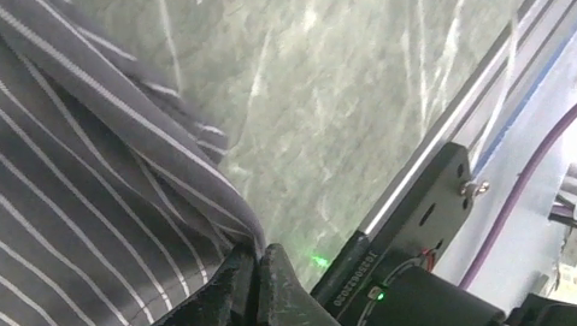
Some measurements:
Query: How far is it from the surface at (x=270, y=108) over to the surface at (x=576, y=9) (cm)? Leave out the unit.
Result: 30.3
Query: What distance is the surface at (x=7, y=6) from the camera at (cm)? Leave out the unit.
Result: 10.8
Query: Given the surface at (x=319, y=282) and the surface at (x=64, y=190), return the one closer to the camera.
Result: surface at (x=64, y=190)
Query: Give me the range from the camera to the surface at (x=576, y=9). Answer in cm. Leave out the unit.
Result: 37.8
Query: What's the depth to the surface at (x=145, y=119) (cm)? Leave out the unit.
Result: 13.7
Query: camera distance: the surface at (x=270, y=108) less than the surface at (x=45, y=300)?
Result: Nope
